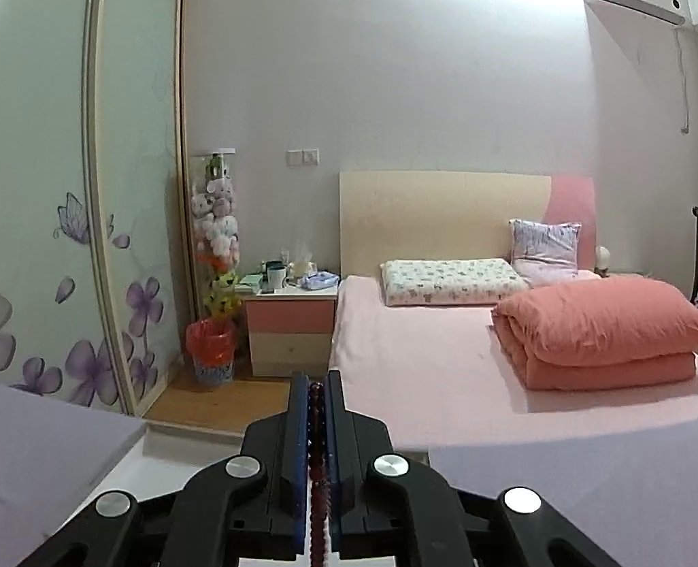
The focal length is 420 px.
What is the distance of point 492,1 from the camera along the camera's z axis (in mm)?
1876

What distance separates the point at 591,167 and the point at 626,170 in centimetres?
27.3

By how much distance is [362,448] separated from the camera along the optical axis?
0.289 ft

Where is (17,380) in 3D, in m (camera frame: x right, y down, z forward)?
(-0.994, 0.301, 0.954)

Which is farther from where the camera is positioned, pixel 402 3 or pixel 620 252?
pixel 620 252

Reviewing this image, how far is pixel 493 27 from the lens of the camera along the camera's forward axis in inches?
75.50

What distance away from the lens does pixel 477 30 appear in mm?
1931

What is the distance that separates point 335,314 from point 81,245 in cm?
117.2

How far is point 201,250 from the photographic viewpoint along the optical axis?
2.10 metres

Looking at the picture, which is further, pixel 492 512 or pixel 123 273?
pixel 123 273

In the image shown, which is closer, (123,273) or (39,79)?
(39,79)

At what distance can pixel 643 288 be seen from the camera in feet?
3.76

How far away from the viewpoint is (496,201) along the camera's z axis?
2.10 meters

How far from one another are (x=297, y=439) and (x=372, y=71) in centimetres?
225.5

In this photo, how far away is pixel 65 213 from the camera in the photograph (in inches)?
48.23

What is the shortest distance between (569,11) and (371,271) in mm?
1995

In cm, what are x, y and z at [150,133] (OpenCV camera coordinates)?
(-94.8, -73.0, 177.8)

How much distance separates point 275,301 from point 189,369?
0.67 meters

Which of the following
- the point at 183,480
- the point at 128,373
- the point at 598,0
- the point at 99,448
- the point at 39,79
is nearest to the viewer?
the point at 183,480

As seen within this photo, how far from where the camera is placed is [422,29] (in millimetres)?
1948

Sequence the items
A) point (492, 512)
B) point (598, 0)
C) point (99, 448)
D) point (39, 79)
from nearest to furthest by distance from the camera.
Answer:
point (492, 512) < point (99, 448) < point (39, 79) < point (598, 0)

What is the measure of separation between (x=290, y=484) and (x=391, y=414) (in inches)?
40.01

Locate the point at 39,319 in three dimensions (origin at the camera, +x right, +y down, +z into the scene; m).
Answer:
(-0.998, 0.122, 1.089)
